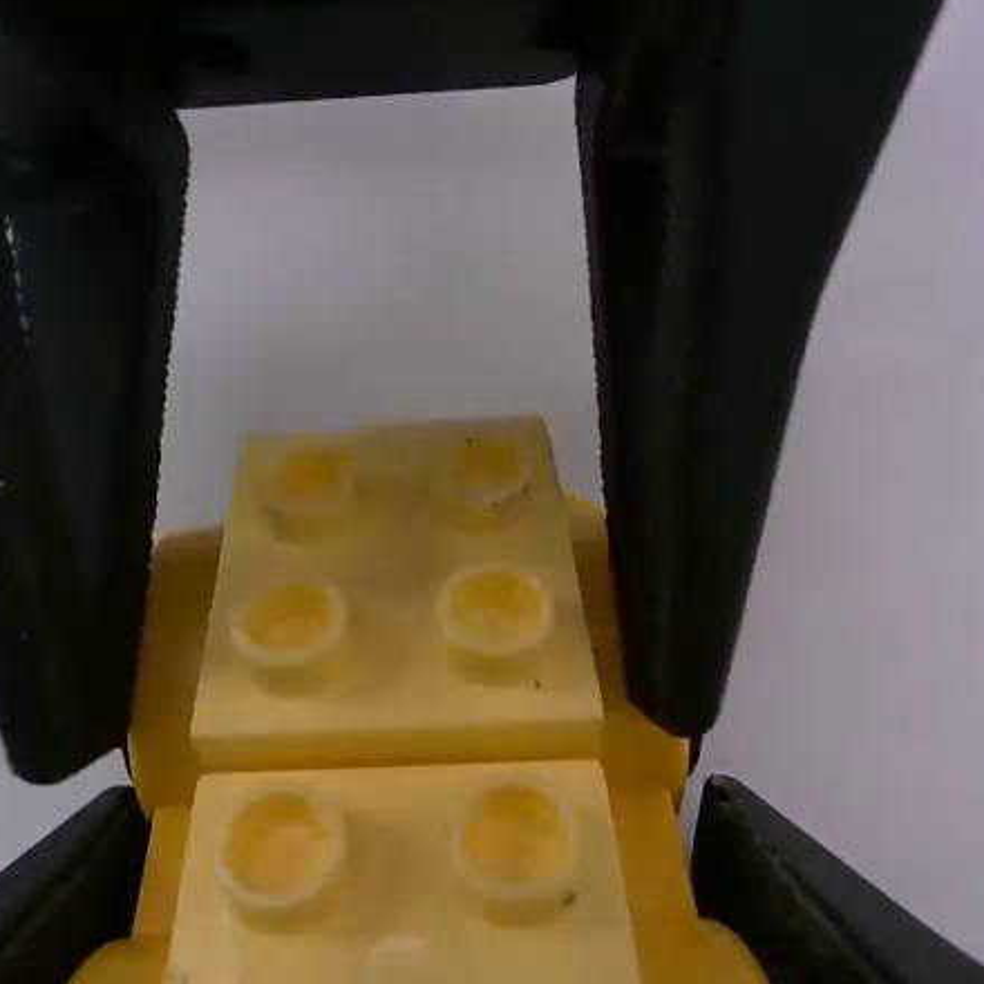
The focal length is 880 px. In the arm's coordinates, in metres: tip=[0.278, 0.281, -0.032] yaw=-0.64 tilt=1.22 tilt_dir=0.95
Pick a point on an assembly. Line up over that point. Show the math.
Assembly: pixel (394, 613)
Where the gripper would land: (420, 832)
Error right in the picture ≈ -0.001 m
Error up in the picture ≈ 0.003 m
Picture right, in the arm's axes = (cos(yaw), sin(yaw)) = (cos(-0.64), sin(-0.64)) = (0.802, -0.597)
Picture up, in the arm's axes = (-sin(yaw), cos(yaw)) = (0.597, 0.802)
Move = error right × picture right + error up × picture up = -0.001 × (0.802, -0.597) + 0.003 × (0.597, 0.802) = (0.001, 0.003) m
New position = tip + move = (0.278, 0.281) + (0.001, 0.003) = (0.279, 0.284) m
Length of the move = √(0.001² + 0.003²) = 0.003 m
Lined up to begin with (within 0.02 m)? 0.003 < 0.02, so yes
